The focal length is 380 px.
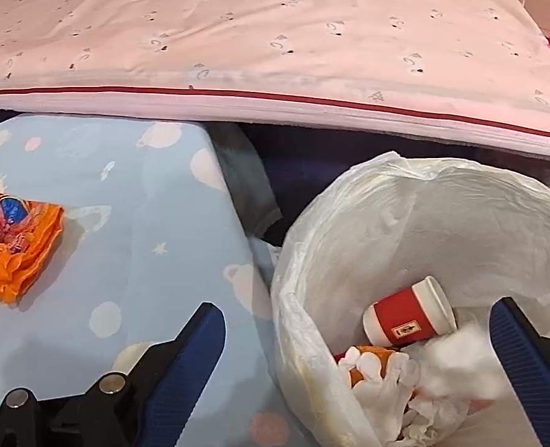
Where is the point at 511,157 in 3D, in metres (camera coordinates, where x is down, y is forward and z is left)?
(-0.060, 0.298, -0.217)

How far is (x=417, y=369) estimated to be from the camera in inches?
12.87

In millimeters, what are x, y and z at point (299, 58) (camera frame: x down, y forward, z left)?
(-144, 312, -18)

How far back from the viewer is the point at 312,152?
535 millimetres

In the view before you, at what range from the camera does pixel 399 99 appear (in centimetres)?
27.9

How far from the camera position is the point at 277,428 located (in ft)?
0.579

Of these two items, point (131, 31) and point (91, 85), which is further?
point (131, 31)

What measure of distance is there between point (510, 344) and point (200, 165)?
0.821 feet

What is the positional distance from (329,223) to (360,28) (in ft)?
0.803

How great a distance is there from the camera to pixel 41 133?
320 millimetres

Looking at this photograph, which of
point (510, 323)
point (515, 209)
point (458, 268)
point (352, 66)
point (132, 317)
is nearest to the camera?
point (510, 323)

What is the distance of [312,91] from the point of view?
288mm

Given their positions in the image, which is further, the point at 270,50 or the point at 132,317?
the point at 270,50

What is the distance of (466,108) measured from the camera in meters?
0.274

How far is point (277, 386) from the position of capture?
0.190 meters

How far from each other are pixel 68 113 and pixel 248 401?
0.313m

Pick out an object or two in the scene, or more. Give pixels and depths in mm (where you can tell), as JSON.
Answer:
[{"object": "blue spotted table", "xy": [119, 229], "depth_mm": 253}, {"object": "white bag", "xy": [477, 192], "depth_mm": 267}, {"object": "orange wrapper", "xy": [2, 242]}]

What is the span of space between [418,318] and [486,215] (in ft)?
0.410
